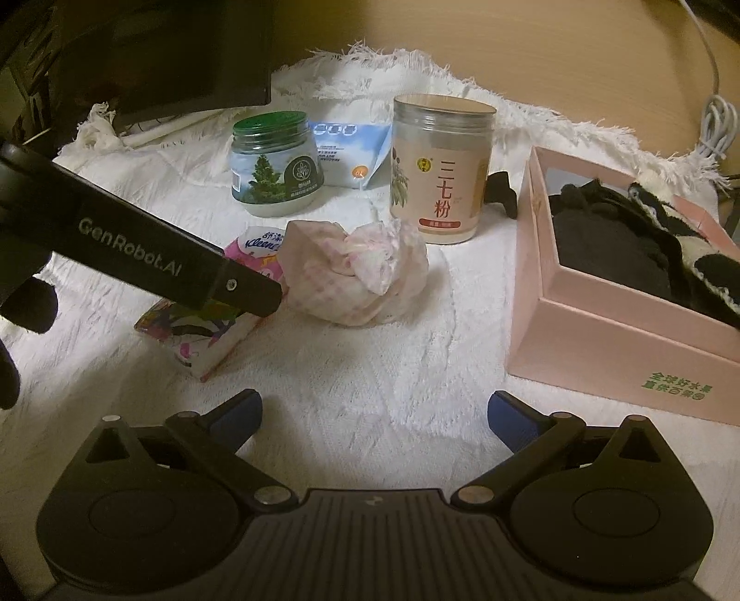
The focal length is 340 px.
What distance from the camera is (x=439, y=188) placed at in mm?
222

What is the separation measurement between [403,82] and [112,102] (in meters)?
0.502

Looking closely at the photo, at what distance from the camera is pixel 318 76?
347 millimetres

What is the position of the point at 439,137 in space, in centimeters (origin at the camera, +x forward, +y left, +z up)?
(19.8, -4.1, 11.2)

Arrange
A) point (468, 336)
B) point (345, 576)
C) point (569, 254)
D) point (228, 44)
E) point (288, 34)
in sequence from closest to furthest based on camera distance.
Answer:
point (345, 576), point (569, 254), point (468, 336), point (228, 44), point (288, 34)

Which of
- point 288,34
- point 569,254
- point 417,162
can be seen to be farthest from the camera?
point 288,34

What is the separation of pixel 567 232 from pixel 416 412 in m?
0.119

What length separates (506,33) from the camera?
0.276 metres

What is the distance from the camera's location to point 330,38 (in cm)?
34.2

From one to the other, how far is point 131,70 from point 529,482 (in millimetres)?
636

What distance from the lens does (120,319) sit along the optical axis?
7.50 inches

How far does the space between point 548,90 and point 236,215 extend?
14.52 inches

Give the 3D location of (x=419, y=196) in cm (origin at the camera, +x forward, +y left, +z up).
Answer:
(23.2, -3.2, 8.1)

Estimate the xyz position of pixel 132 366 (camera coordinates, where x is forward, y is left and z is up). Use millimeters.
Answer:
(162, 140, -32)

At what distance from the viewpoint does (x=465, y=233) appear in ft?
0.823

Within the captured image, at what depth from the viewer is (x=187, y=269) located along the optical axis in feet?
0.301

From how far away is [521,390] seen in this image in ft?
0.518

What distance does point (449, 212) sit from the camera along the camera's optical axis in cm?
23.5

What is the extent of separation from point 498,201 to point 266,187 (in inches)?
8.10

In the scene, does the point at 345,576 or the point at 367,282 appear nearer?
the point at 345,576

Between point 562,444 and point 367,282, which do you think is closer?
point 562,444

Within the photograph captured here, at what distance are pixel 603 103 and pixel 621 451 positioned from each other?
0.406 m

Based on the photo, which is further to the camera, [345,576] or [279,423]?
[279,423]
